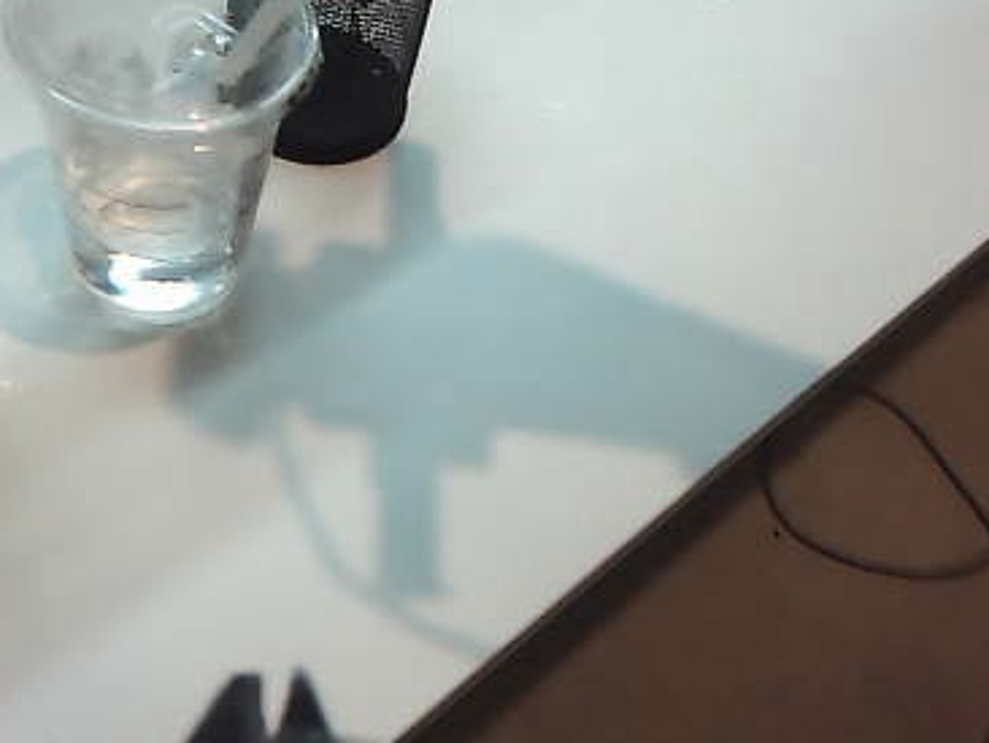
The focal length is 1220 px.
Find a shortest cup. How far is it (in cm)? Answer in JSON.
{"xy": [125, 14], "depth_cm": 37.7}
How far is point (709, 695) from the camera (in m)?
1.172
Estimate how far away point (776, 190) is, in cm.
55.2
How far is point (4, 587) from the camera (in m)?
0.385
